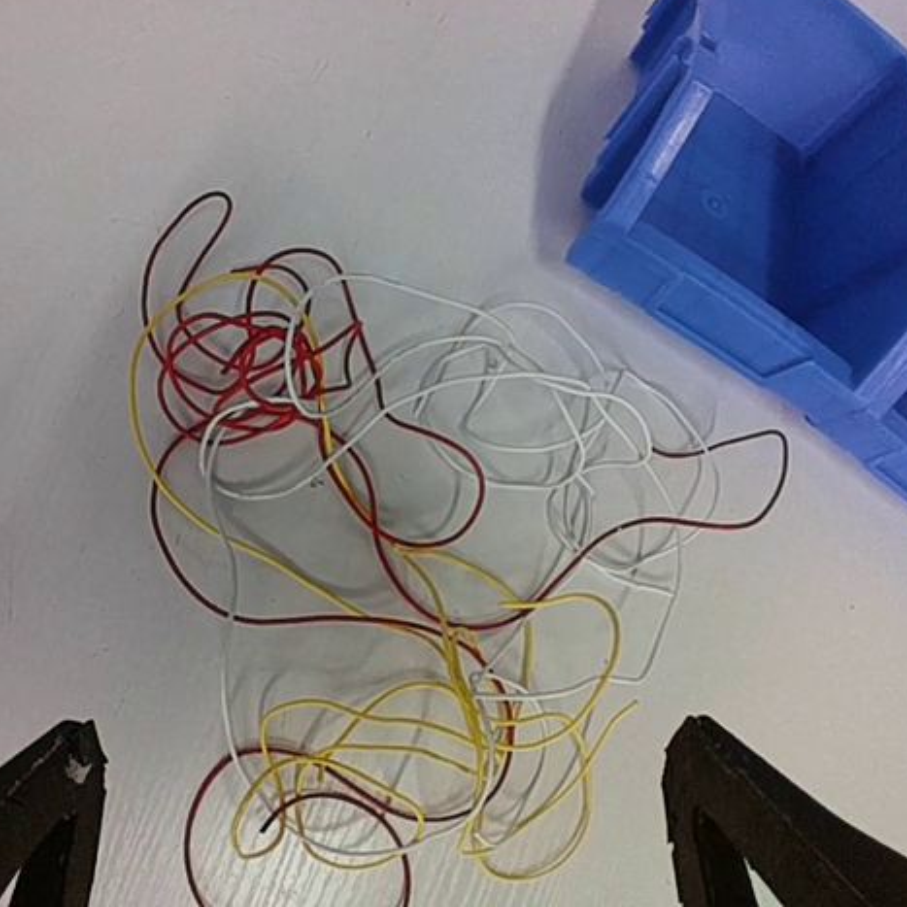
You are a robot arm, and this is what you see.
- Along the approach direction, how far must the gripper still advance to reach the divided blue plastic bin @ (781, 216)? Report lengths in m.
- 0.300 m.
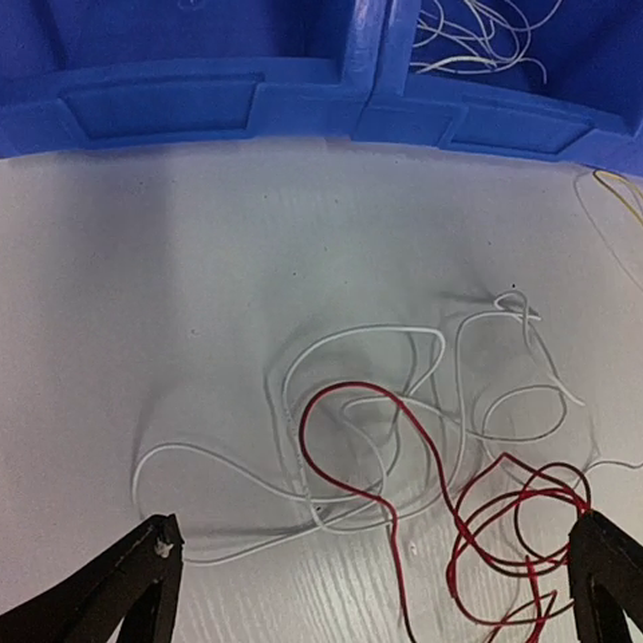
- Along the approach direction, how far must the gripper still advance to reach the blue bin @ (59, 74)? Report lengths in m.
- 0.080 m.
